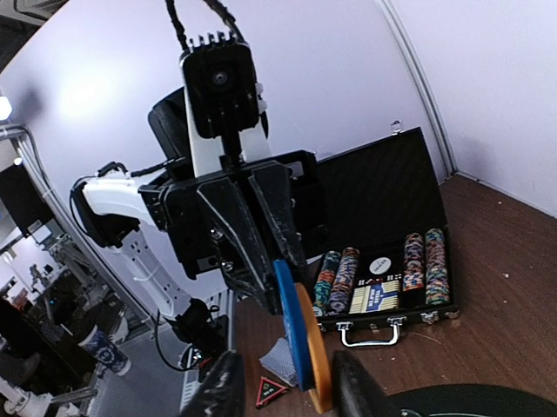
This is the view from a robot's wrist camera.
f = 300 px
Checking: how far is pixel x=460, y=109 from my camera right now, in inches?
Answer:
23.3 in
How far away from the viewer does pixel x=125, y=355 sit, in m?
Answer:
0.709 m
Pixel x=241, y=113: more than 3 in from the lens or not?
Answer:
Yes
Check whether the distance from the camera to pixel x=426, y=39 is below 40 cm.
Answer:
No
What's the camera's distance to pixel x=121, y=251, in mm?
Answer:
452 mm
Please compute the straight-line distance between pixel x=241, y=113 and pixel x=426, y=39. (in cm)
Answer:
64.4 cm
